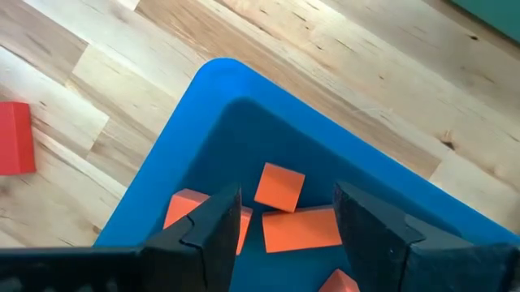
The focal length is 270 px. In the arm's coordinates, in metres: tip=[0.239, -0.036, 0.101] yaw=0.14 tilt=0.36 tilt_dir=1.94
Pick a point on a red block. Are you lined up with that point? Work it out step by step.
Red block: at (17, 147)
Going straight down, the gripper lands at: (290, 171)
Error right in the picture ≈ -0.226 m
Error up in the picture ≈ 0.016 m
Picture right, in the arm's axes = (cos(yaw), sin(yaw)) = (cos(0.14), sin(0.14)) = (0.990, 0.140)
Picture up, in the arm's axes = (-sin(yaw), cos(yaw)) = (-0.140, 0.990)
Move = error right · picture right + error up · picture up = -0.226 · (0.990, 0.140) + 0.016 · (-0.140, 0.990) = (-0.226, -0.016) m
Goal = tip + move = (0.239, -0.036) + (-0.226, -0.016) = (0.013, -0.052) m
Distance to move = √((-0.226)² + (-0.016)²) = 0.227 m
Lined up (within 0.02 m)? 0.227 ≥ 0.02, so no
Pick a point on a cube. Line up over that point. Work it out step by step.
Cube: at (280, 185)
Going straight down, the gripper lands at: (290, 171)
Error right in the picture ≈ -0.007 m
Error up in the picture ≈ -0.011 m
Picture right, in the arm's axes = (cos(yaw), sin(yaw)) = (cos(0.14), sin(0.14)) = (0.990, 0.140)
Picture up, in the arm's axes = (-sin(yaw), cos(yaw)) = (-0.140, 0.990)
Move = error right · picture right + error up · picture up = -0.007 · (0.990, 0.140) + (-0.011) · (-0.140, 0.990) = (-0.005, -0.012) m
Goal = tip + move = (0.239, -0.036) + (-0.005, -0.012) = (0.234, -0.048) m
Distance to move = √((-0.005)² + (-0.012)²) = 0.013 m
Lined up to begin with (within 0.02 m)? 0.013 < 0.02, so yes
